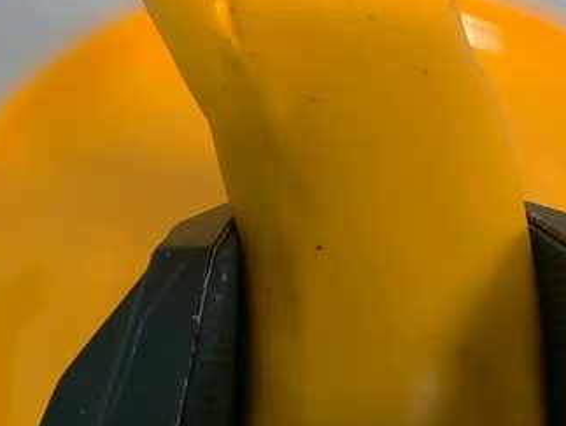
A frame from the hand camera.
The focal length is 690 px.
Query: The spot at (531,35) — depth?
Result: About 20cm
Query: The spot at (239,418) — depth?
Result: About 8cm
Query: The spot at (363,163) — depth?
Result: About 8cm
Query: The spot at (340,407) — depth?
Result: About 7cm
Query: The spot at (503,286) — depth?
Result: About 8cm
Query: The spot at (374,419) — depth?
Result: About 7cm
